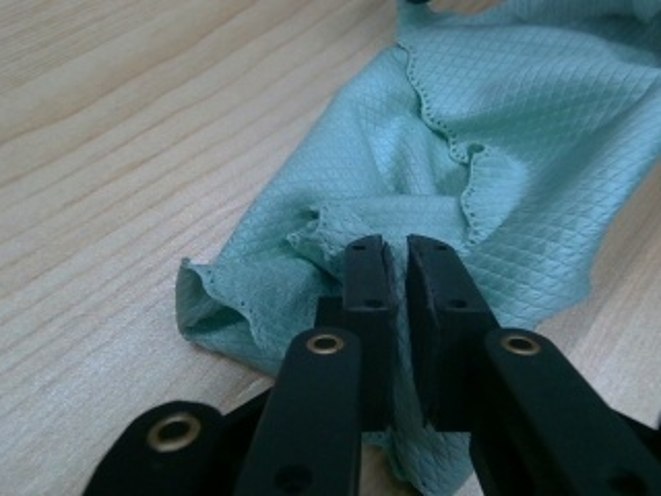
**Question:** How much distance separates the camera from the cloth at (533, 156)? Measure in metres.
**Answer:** 0.116

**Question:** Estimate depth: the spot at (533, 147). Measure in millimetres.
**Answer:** 116

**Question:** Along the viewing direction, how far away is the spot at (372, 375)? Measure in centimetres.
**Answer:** 7.2

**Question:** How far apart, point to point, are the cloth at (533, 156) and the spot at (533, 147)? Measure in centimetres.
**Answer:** 0.2

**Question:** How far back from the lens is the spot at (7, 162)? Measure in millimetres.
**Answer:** 127

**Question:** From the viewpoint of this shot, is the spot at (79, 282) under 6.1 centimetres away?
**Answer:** no

